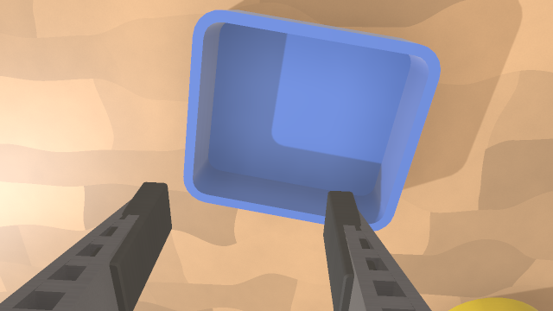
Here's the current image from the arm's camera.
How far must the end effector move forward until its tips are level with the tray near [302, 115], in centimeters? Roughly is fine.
14 centimeters
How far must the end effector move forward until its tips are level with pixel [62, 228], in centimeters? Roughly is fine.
15 centimeters
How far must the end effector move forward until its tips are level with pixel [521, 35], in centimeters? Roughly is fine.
14 centimeters
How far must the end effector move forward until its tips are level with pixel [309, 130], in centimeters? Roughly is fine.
14 centimeters
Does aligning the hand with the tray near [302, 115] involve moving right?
Yes
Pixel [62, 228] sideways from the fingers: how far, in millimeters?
Left 180 millimeters
